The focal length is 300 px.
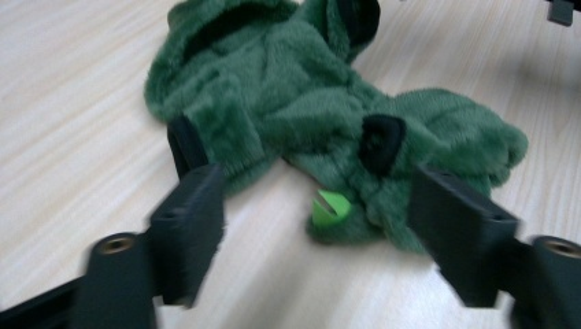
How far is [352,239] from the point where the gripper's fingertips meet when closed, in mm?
69

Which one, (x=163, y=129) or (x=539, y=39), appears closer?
(x=163, y=129)

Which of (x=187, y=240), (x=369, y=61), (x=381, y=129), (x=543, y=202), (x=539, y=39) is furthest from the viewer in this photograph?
(x=539, y=39)

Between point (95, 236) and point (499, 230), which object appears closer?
point (499, 230)

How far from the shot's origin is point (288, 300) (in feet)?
0.509

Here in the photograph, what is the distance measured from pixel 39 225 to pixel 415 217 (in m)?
0.197

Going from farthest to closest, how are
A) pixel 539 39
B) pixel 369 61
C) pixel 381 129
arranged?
pixel 539 39 → pixel 369 61 → pixel 381 129

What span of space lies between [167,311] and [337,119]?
0.133 meters

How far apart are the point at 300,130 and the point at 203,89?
67 mm

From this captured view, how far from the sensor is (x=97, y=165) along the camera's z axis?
0.189m

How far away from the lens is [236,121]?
0.166 metres

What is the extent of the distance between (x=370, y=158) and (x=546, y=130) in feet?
0.557

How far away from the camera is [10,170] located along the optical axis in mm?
184

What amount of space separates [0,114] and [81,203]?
101 mm

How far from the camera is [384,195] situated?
0.153 meters

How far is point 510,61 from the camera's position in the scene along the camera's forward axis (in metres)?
0.268

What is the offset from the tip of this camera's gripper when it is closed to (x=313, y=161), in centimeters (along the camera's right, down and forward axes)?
(0.4, -1.0, 6.3)

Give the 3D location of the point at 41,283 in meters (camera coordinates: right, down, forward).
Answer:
(-0.128, 0.061, 0.152)

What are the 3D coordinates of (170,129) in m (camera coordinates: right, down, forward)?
(-0.066, -0.019, 0.164)

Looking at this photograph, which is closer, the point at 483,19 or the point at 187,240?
the point at 187,240

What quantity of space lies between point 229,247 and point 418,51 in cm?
23.3

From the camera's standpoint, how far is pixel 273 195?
185 millimetres

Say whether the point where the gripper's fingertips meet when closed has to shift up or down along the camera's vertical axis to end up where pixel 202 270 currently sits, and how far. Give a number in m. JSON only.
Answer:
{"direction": "down", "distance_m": 0.020}

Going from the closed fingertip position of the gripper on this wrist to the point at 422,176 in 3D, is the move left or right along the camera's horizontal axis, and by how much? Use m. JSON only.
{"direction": "right", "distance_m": 0.032}

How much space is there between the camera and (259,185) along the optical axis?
188 millimetres

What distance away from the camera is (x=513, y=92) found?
24.6 cm

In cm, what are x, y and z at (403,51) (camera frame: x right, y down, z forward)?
(10.1, -10.2, 26.6)
